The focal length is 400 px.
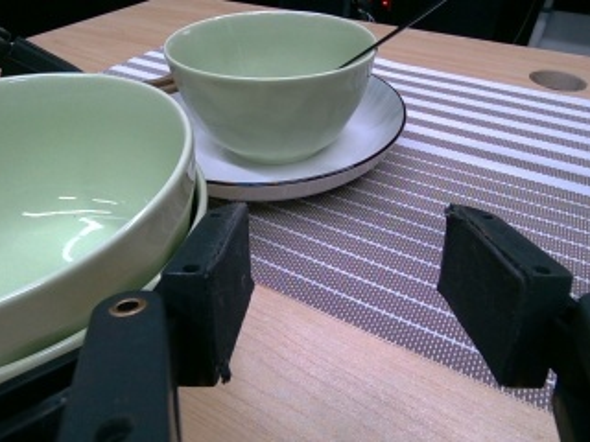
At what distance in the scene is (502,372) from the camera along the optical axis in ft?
0.25

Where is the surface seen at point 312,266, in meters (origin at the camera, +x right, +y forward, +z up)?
(0.009, 0.199, -0.022)

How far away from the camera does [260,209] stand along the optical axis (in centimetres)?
23.2

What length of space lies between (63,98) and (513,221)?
0.23 meters

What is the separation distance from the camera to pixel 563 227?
21.3 centimetres

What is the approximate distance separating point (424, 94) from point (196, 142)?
0.20 meters

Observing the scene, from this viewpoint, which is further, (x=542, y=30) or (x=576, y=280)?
(x=542, y=30)

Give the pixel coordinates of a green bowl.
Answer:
(270, 78)

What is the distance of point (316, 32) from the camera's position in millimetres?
271

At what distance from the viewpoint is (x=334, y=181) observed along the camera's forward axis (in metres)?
0.21

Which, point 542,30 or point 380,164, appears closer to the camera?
point 380,164

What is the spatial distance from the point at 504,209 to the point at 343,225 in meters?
0.10

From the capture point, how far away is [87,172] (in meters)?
0.18

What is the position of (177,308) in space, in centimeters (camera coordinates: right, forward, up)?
(-2.0, 6.9, -1.5)

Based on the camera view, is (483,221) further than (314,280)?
No

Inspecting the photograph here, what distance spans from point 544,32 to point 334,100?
1.72 metres

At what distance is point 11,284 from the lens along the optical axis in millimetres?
158

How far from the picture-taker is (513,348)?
0.07 meters
